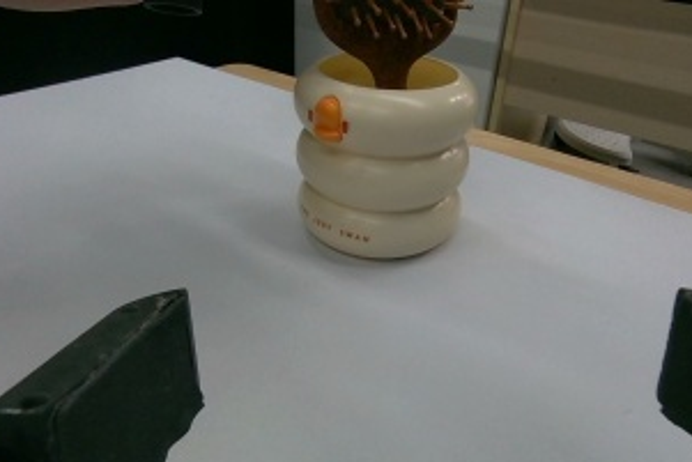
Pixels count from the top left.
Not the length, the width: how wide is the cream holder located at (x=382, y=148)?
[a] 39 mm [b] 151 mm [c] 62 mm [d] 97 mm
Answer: [d]
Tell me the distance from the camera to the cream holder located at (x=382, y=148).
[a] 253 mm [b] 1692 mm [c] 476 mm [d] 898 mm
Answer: [a]
